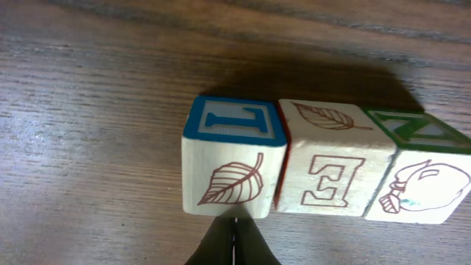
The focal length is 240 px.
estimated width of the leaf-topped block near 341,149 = 0.030 meters
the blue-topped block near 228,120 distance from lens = 0.076 meters
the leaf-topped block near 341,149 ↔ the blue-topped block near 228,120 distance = 0.034 meters
